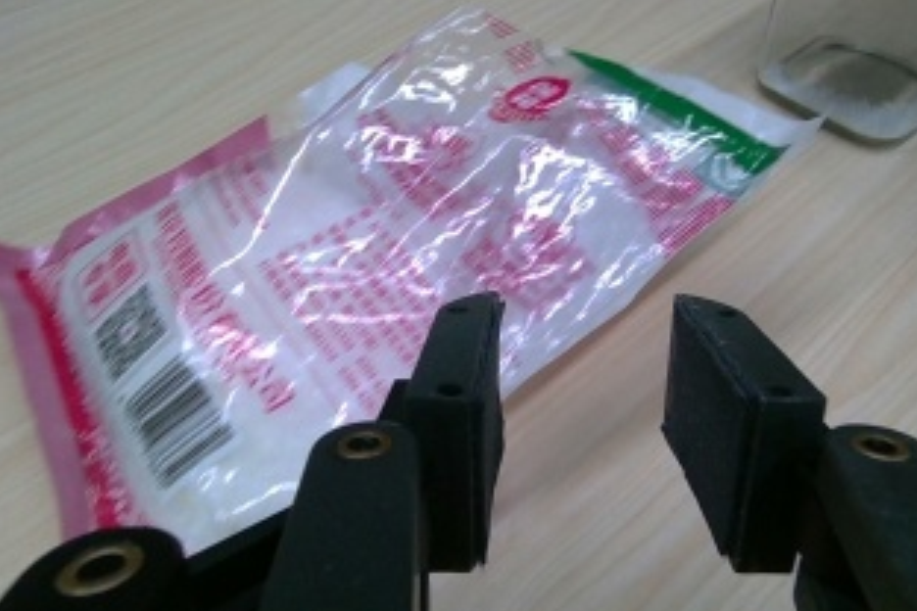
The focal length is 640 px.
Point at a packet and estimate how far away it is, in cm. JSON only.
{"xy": [506, 171], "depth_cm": 19.0}
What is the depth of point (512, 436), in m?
0.186
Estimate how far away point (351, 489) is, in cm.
6.7
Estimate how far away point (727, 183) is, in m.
0.183
